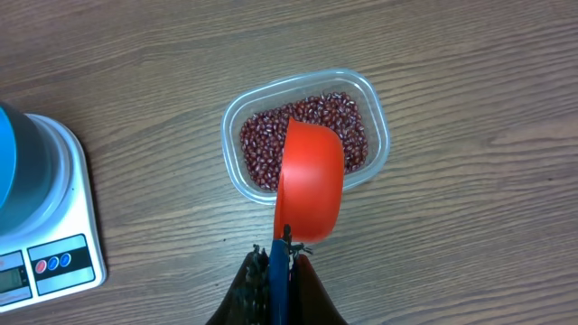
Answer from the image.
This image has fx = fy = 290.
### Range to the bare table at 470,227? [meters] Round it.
~0.33m

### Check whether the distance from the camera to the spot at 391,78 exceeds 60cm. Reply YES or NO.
NO

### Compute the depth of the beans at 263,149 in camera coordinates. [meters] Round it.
~0.31m

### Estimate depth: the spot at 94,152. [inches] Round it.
~14in

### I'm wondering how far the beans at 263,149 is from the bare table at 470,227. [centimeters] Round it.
~25cm

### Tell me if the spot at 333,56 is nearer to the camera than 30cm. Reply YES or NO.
NO

